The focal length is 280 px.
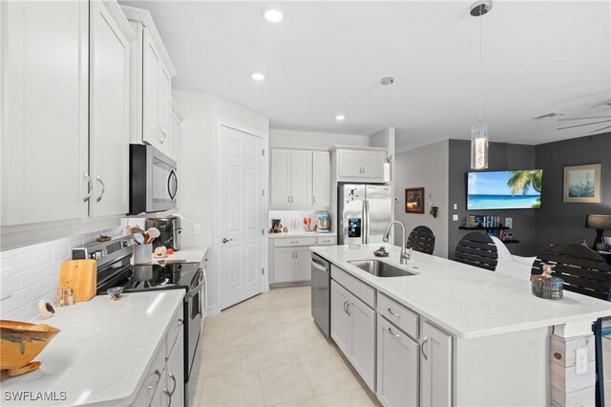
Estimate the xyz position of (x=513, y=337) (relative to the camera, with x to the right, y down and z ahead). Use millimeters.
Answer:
(951, 615, 1286)

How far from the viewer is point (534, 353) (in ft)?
4.35

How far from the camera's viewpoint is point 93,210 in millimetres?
1117

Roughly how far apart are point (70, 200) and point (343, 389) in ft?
6.96

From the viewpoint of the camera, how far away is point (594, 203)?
509 centimetres

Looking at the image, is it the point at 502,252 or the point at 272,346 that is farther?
the point at 502,252

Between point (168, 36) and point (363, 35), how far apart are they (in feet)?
5.06

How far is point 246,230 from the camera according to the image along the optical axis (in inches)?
155

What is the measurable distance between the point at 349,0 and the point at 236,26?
2.79 feet

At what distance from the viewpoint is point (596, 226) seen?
4.70 m

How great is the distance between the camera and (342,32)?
2.14 m

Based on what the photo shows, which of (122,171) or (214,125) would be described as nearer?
(122,171)

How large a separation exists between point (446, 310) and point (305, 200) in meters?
3.73

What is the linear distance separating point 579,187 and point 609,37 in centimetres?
435

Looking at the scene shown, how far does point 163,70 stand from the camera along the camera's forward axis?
201 cm

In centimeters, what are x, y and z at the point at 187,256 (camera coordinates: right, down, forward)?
(-114, 51, 271)

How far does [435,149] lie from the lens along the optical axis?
6059 millimetres

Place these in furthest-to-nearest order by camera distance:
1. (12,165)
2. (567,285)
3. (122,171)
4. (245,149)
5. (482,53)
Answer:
(245,149), (482,53), (567,285), (122,171), (12,165)

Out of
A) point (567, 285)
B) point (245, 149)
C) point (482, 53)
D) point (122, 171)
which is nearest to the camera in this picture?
point (122, 171)

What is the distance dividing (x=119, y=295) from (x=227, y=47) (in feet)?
6.73

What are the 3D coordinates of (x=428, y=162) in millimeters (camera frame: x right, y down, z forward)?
(2749, -909, 6289)

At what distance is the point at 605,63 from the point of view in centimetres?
260
